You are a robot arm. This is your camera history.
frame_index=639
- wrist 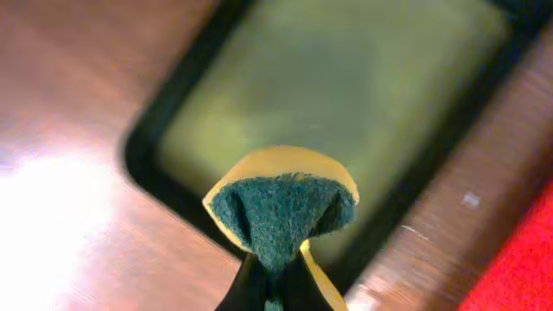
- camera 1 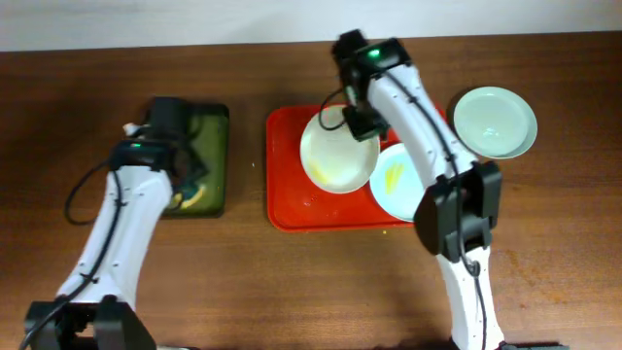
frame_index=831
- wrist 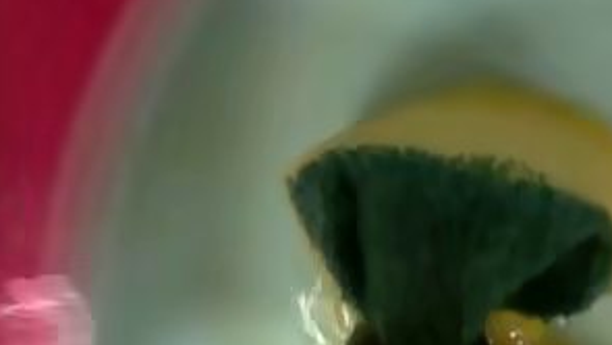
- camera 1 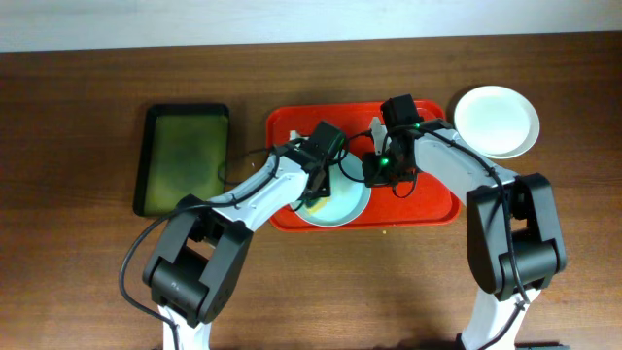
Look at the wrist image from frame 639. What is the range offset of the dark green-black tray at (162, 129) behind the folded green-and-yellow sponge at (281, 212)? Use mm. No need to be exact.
146
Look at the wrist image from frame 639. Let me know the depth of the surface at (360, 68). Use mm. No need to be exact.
221
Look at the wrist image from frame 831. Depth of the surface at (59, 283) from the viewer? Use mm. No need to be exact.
118
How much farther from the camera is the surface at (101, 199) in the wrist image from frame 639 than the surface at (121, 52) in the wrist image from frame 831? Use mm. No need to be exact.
129
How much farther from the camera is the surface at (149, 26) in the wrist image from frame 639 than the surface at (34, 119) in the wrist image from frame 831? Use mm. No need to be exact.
119
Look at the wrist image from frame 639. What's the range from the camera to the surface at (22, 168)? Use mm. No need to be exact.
237
